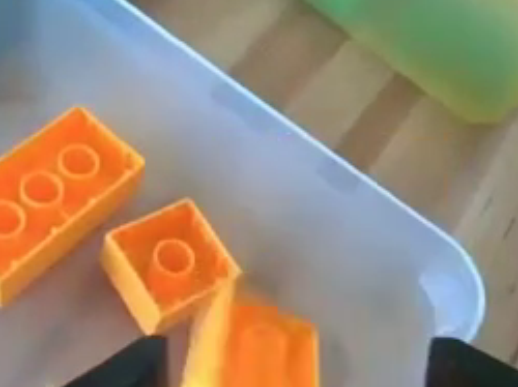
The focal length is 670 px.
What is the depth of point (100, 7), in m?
0.198
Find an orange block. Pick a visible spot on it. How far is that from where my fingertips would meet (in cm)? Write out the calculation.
Where the fingertips would meet: at (311, 372), depth ≈ 11.0 cm
Orange block: at (17, 216), depth ≈ 20.2 cm
Ahead = object depth − fingertip depth = 20.2 − 11.0 = 9.2 cm
Right of the fingertips ≈ -8.0 cm
Down from the fingertips ≈ -3.1 cm
Straight-line distance = √(ahead² + right² + down²) = √(9.2² + (-8.0)² + (-3.1)²) = 12.6 cm
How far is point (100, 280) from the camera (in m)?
0.222
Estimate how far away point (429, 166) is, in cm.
29.2
